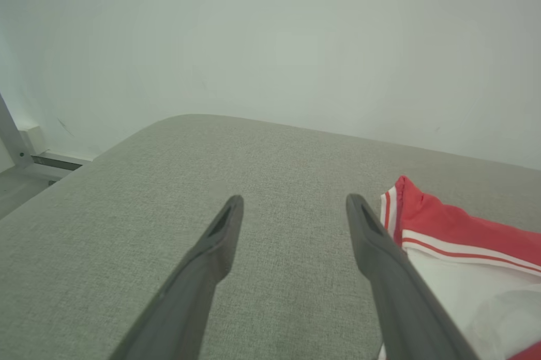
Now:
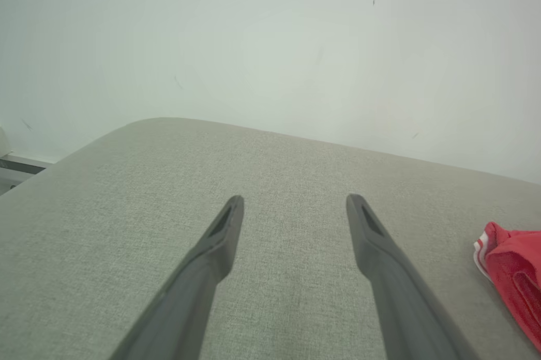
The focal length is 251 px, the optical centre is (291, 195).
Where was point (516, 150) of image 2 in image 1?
out of view
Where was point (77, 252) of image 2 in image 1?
[126, 236]
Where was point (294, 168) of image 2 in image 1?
[320, 160]
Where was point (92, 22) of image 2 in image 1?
[123, 24]
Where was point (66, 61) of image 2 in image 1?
[99, 62]
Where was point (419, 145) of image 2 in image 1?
[443, 138]
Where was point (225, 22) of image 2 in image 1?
[249, 20]
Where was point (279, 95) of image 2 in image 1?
[301, 90]
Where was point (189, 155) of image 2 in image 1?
[219, 148]
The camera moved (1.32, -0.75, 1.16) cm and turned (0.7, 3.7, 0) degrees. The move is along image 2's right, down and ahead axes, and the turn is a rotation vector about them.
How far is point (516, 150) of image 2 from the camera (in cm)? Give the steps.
Same point in image 1: out of view, so can't triangulate
Depth ≈ 60.0 cm
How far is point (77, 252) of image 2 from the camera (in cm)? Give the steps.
Same point in image 1: (126, 236)
Lens distortion: too large to triangulate
Depth ≈ 19.7 cm
